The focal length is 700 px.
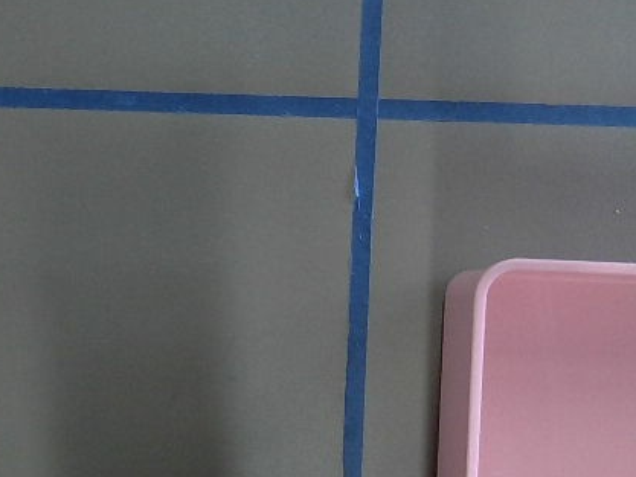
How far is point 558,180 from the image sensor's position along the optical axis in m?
0.360

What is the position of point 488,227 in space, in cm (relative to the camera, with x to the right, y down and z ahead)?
(8.6, -0.5, 35.9)

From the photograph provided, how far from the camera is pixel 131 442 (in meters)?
0.356

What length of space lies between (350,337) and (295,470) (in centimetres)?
7.4

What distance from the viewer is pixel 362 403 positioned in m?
0.358

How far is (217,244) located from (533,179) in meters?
0.163

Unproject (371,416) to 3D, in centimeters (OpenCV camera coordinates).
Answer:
(2.7, 9.1, 35.8)

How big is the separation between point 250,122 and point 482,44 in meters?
0.122

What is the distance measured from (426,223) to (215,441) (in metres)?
0.155

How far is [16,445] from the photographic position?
0.355 meters

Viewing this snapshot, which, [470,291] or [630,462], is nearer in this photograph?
[470,291]

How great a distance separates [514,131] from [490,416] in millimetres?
144

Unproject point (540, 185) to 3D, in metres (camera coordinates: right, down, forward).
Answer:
(0.112, -0.027, 0.360)

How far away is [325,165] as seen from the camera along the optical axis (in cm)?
35.8

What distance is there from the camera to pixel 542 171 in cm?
36.0

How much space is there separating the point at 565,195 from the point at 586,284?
0.046m

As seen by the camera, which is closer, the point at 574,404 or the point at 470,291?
the point at 470,291

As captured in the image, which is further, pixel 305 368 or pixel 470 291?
pixel 305 368

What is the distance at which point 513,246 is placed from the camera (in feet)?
1.179

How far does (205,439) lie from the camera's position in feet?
1.171

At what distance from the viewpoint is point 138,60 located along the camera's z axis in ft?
1.172
